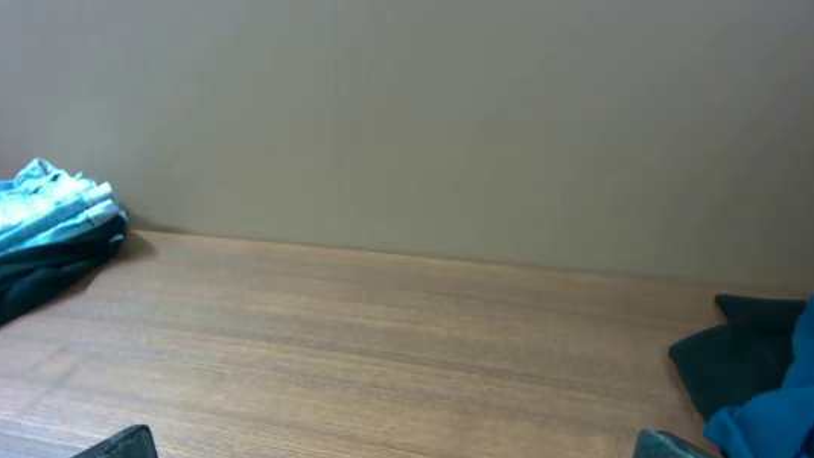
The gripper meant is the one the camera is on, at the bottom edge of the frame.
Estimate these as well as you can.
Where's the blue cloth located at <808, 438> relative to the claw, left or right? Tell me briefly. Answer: My answer: right.
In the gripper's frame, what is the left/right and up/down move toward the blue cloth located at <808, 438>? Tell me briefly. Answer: Shift 22.3 cm right and 12.7 cm down.
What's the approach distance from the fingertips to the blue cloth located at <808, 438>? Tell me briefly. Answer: About 13.8 cm along the axis.
